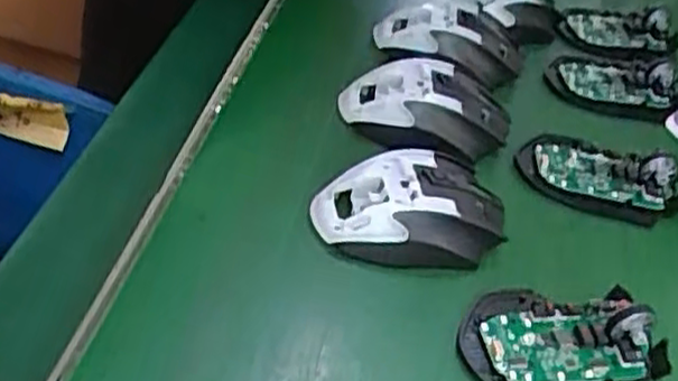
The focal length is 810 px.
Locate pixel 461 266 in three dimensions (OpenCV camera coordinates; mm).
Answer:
(71, 44, 472)

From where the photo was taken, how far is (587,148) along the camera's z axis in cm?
57.9

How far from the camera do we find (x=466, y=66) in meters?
0.62

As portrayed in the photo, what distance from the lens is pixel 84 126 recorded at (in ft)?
2.54

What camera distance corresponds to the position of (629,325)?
1.441 feet

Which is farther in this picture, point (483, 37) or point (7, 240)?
point (7, 240)

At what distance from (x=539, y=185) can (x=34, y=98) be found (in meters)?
0.48

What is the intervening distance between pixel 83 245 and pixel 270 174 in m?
0.23

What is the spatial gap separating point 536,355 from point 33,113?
54.5 centimetres

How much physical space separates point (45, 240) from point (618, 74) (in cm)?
47.4

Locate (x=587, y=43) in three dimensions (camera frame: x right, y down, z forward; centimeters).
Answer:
(21.7, -12.8, 71.0)

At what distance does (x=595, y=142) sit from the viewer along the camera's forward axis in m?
0.59

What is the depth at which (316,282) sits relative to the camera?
463mm

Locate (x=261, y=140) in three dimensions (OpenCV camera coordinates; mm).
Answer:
(-62, -40, 653)

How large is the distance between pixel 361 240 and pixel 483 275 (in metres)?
0.08

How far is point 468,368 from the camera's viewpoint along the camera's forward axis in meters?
0.42

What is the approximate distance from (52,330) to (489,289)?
24.2cm

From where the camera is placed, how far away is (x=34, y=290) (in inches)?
17.09

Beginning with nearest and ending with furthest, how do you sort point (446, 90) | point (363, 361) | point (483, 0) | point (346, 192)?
point (363, 361) < point (346, 192) < point (446, 90) < point (483, 0)

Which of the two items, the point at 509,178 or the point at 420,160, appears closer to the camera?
the point at 420,160

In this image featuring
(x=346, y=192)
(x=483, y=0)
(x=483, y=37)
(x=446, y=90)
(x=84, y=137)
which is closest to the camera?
(x=346, y=192)

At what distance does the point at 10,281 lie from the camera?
437 mm

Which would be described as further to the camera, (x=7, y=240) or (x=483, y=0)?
(x=7, y=240)
